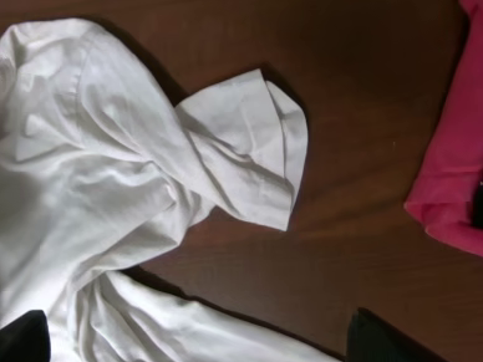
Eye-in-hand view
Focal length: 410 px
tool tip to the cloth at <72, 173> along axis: 23.2cm
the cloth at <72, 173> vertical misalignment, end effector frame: down by 4.9cm
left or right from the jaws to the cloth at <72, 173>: left
